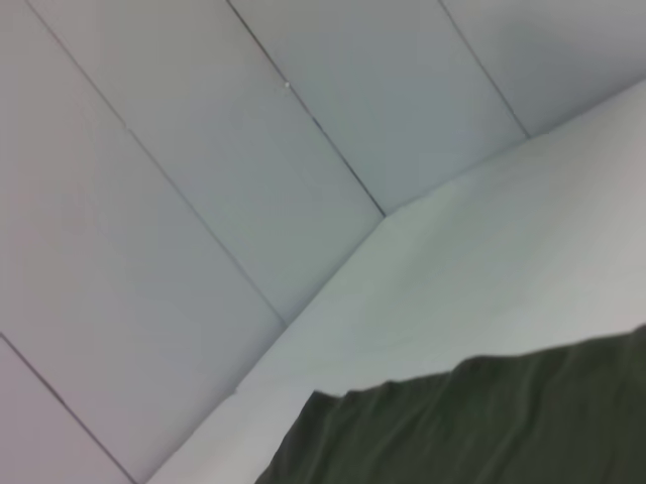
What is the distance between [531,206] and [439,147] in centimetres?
48.0

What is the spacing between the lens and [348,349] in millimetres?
847

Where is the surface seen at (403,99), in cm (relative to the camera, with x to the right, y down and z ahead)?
(15.6, -30.6, 128.1)

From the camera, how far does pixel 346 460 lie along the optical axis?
0.563 metres

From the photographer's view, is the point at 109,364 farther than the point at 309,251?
No

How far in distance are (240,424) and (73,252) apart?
0.404m

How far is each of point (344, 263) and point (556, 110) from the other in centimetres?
54.3

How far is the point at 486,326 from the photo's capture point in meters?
0.626

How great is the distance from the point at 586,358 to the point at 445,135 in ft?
2.882

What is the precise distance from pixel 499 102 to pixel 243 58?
0.557 metres

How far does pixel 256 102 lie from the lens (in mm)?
1341

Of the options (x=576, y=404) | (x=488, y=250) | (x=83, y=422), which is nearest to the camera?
(x=576, y=404)

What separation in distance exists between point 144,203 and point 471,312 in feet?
2.229

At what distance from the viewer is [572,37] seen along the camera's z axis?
41.05 inches

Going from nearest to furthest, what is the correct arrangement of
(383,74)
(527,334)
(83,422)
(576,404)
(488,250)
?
(576,404), (527,334), (488,250), (83,422), (383,74)

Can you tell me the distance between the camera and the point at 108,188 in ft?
3.565

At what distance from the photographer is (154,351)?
1059 mm

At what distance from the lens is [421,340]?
70.4cm

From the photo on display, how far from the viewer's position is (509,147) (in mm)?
1211

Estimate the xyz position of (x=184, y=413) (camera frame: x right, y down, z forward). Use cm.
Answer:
(-24.9, 29.0, 106.0)

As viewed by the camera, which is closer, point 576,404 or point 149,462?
point 576,404

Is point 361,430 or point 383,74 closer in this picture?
point 361,430

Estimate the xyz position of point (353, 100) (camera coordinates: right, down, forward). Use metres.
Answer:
(0.055, -0.320, 1.345)
